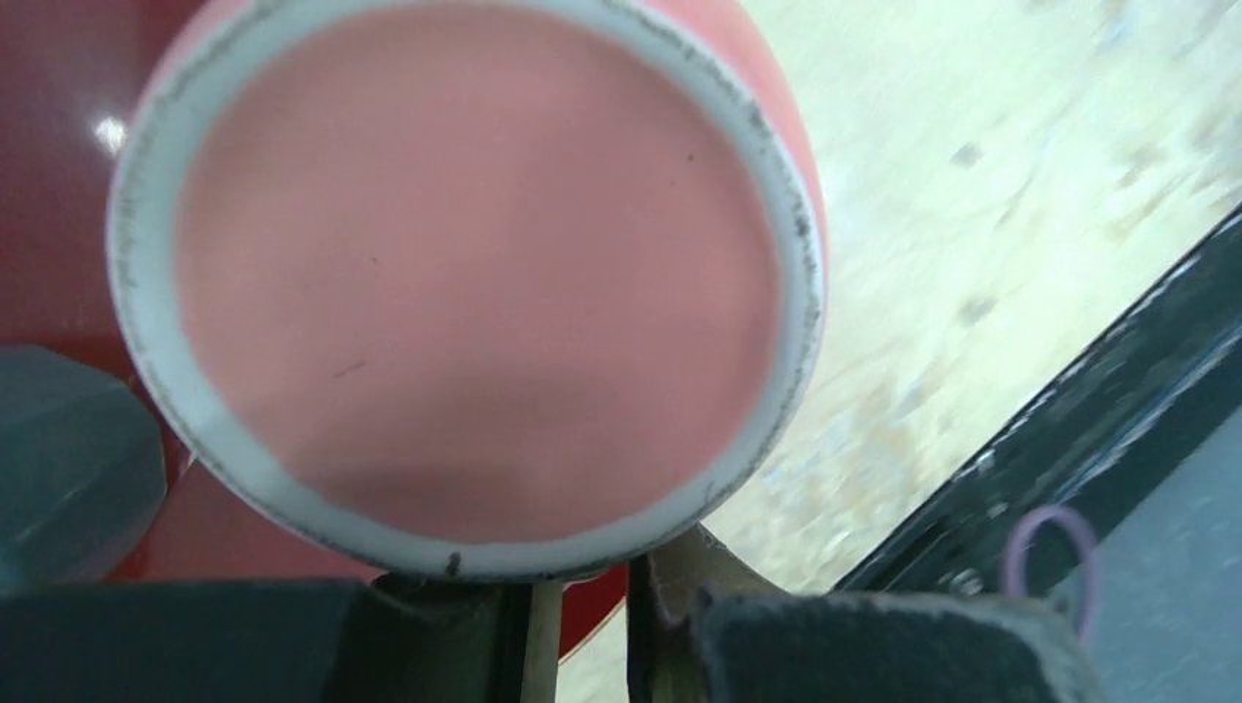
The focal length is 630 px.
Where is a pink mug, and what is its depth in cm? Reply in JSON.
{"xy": [467, 249], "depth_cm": 7.6}
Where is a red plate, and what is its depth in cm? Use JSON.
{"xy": [79, 44], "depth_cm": 19.4}
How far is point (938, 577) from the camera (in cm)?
33.9
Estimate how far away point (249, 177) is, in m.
0.07
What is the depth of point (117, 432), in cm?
19.5
